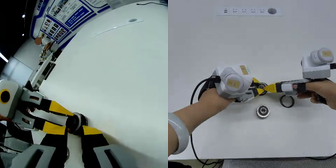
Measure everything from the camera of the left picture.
For my depth test, please say which of the wheel at (79, 119) and the spot at pixel (88, 82) is the farther object.
The spot at pixel (88, 82), by depth.
For my depth test, please say which of the spot at pixel (70, 62) and the spot at pixel (140, 118) is the farther object.
The spot at pixel (70, 62), by depth.
For my depth test, please say which of the spot at pixel (118, 114) and the spot at pixel (71, 141) is the farther object.
The spot at pixel (71, 141), by depth.
For this image, determine the depth of the spot at pixel (73, 77).
It's roughly 0.269 meters from the lens.
